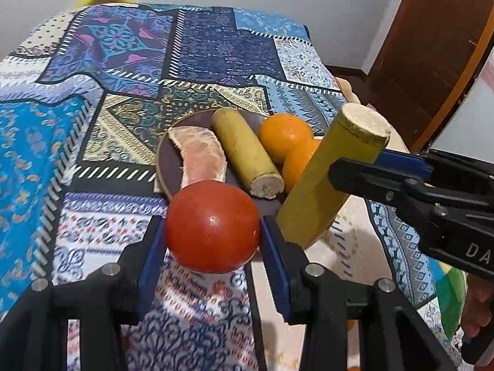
Question: Where along the depth axis is the red tomato, counting from the camera? Answer in centimeters. No need to be exact. Format: JSON
Answer: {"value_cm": 10}

Question: Can I get the width of the red tomato? Answer in centimeters. No need to be exact. Format: JSON
Answer: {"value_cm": 4}

Question: camera to the dark brown plate distance pls
Answer in centimeters. No need to be exact. Format: JSON
Answer: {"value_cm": 23}

Question: Report the point-to-point distance between the patchwork cloth @ (34, 177) and the red tomato @ (212, 218). Answer in centimeters. No need to be exact. Format: JSON
Answer: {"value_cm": 20}

